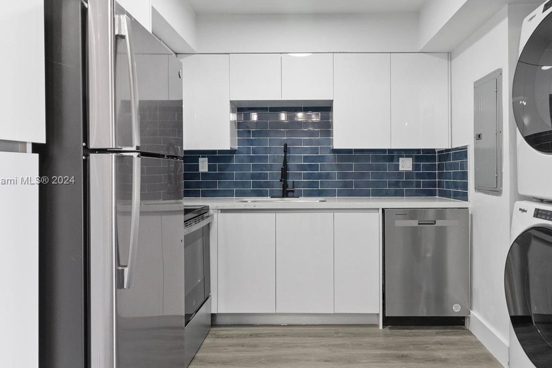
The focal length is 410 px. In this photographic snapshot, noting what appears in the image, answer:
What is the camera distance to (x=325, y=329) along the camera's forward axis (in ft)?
9.68

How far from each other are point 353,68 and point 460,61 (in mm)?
820

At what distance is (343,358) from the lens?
2433mm

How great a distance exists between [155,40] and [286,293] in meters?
2.06

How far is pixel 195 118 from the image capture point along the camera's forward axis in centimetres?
338

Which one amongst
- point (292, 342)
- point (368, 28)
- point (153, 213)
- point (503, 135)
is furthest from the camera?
point (368, 28)

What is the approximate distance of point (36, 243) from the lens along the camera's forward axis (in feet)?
3.65

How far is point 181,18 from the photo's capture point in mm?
2936

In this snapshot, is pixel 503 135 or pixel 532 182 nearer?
pixel 532 182

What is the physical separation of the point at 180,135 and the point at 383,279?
1852 mm

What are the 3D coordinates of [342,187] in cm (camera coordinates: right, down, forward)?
(60, 3, 361)

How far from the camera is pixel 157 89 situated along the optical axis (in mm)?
1571

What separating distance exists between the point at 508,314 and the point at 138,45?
215 cm

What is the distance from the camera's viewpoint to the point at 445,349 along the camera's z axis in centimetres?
251

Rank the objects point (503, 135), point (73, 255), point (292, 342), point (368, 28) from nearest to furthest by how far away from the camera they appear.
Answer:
point (73, 255), point (503, 135), point (292, 342), point (368, 28)

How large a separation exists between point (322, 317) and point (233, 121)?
177 centimetres

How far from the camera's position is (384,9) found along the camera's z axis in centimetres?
312

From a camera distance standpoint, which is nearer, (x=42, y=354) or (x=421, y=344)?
(x=42, y=354)

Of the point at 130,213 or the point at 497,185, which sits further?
the point at 497,185

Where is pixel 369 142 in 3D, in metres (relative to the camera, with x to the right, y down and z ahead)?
(0.78, -0.34, 3.29)

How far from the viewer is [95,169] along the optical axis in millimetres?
1278

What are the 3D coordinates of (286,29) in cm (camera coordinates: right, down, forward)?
(10, -125, 327)

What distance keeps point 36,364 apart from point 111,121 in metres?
0.69
